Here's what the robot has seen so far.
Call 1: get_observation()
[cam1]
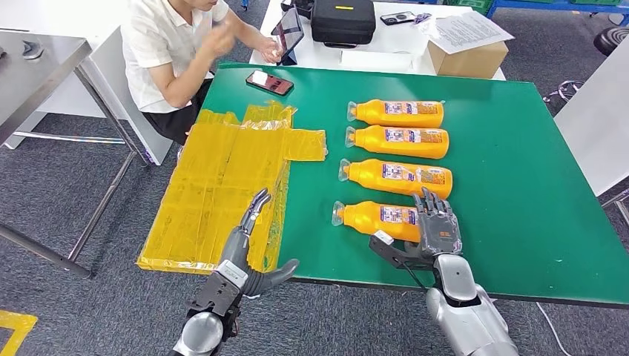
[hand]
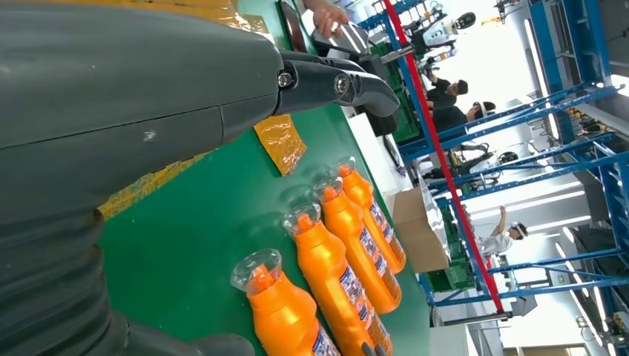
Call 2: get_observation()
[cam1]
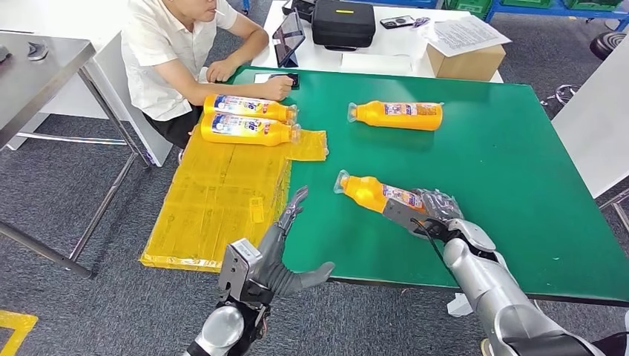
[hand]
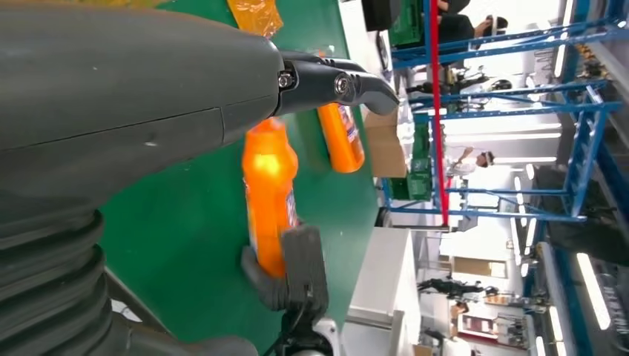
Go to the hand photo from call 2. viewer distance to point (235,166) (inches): 20
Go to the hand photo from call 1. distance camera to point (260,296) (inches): 15
